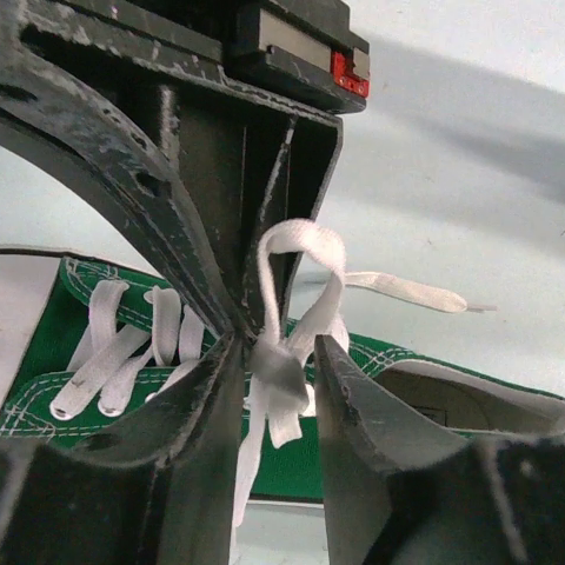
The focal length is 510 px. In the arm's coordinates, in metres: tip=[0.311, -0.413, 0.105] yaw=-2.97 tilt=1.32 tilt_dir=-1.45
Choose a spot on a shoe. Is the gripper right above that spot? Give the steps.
Shoe: pixel (17, 370)
Spot straight below the gripper: (274, 343)
Offset right in the picture: about -0.086 m
Offset up in the picture: about 0.002 m
Picture right, in the arm's axes = (cos(yaw), sin(yaw)) = (cos(-2.97), sin(-2.97)) = (-0.985, -0.171)
Picture up, in the arm's axes = (-sin(yaw), cos(yaw)) = (0.171, -0.985)
Move = offset right * picture right + offset up * picture up = -0.086 * (-0.985, -0.171) + 0.002 * (0.171, -0.985) = (0.085, 0.013) m
Target = tip + move = (0.311, -0.413) + (0.085, 0.013) = (0.396, -0.400) m
Distance to move = sqrt(0.085^2 + 0.013^2) = 0.086 m
Lined up (within 0.02 m)? 0.086 >= 0.02, so no
